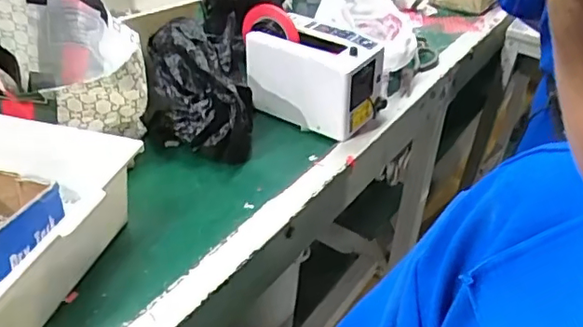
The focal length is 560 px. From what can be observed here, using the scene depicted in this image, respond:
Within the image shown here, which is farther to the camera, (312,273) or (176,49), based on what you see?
(312,273)

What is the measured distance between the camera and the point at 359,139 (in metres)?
0.946

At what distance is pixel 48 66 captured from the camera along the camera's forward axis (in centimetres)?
98.1

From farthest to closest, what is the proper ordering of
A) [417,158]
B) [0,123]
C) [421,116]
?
[417,158], [421,116], [0,123]

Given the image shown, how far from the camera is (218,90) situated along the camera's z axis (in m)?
0.908

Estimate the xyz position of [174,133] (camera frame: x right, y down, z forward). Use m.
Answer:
(-0.190, -0.049, 0.909)

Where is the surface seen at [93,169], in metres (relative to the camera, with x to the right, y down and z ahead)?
(-0.271, 0.007, 0.772)

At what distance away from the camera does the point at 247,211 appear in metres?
0.820

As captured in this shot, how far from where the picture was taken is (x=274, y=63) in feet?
3.078

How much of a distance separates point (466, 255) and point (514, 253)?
55 mm

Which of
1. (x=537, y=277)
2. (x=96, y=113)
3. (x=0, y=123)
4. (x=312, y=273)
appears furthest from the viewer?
(x=312, y=273)

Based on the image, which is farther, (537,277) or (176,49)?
(176,49)

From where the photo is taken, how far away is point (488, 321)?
0.195 m

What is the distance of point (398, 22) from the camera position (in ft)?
3.709

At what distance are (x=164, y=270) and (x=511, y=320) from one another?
606 millimetres

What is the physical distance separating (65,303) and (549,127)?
0.764 metres

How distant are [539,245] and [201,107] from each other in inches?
29.92

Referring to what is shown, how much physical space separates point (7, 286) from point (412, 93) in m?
0.775

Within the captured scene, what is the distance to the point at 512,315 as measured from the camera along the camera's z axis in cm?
19.2

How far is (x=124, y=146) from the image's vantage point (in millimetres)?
734

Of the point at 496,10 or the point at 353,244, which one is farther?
the point at 353,244

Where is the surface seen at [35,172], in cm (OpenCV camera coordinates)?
(-36.6, 1.3, 81.0)

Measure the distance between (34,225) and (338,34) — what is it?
0.573m
